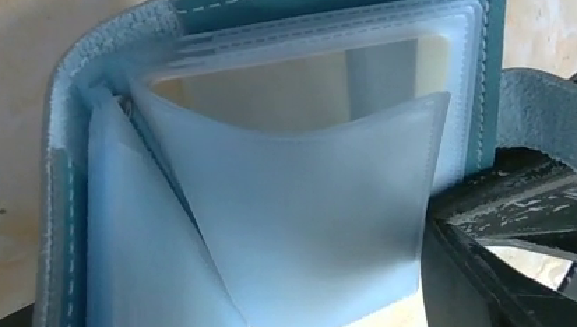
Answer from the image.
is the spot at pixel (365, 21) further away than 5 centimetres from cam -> Yes
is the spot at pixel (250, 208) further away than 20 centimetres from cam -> No
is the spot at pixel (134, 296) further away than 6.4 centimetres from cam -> Yes
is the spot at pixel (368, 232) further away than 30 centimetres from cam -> No
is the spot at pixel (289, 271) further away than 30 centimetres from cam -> No
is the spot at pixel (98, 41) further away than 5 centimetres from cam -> Yes
